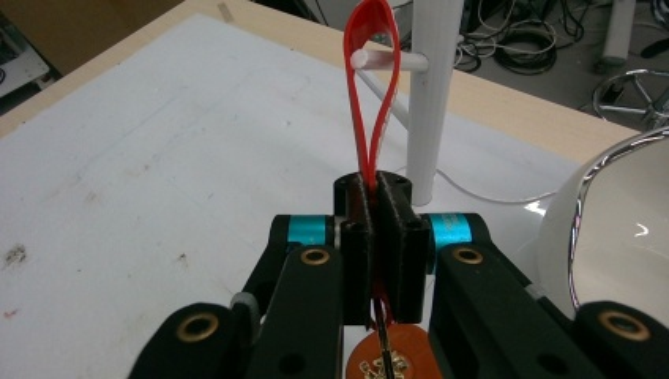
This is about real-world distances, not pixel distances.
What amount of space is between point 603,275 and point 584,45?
1.393 meters

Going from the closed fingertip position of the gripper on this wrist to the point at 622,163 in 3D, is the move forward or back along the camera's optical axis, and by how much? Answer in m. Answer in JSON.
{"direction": "forward", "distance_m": 0.053}

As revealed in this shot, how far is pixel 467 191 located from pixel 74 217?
0.338 metres

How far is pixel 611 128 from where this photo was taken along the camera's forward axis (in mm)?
300

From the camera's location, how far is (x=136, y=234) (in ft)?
0.941

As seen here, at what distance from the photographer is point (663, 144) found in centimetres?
15.9

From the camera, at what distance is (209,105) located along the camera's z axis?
36.9 centimetres

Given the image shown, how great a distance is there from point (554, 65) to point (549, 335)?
1443mm

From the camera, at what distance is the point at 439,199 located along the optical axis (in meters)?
0.255

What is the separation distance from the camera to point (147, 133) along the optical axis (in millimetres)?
357

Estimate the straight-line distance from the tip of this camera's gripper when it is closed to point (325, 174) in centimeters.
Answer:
18.4

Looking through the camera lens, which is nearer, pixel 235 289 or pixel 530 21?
pixel 235 289

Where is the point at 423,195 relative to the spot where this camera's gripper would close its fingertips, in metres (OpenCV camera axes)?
(0.055, -0.002, 0.134)

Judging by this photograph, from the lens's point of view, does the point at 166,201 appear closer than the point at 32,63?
Yes

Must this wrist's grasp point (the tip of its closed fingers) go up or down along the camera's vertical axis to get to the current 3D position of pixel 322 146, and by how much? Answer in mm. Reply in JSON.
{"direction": "up", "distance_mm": 45}

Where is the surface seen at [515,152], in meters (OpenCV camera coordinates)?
(0.148, -0.030, 0.279)

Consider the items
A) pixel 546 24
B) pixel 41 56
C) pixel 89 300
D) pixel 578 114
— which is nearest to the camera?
pixel 89 300

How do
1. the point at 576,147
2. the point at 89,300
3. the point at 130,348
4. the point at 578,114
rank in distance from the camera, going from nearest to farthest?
the point at 130,348, the point at 89,300, the point at 576,147, the point at 578,114

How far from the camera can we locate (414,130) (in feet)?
0.655

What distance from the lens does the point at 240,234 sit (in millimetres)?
273

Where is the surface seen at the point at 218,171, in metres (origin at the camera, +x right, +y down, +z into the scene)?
(-0.106, -0.016, 0.313)

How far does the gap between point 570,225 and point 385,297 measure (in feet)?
0.376

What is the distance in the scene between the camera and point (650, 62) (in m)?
1.131

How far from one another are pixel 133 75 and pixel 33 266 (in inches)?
9.73

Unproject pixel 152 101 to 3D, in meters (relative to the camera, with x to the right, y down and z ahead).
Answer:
(-0.206, -0.098, 0.386)

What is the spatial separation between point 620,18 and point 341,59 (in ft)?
4.500

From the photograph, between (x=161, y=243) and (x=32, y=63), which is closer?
(x=161, y=243)
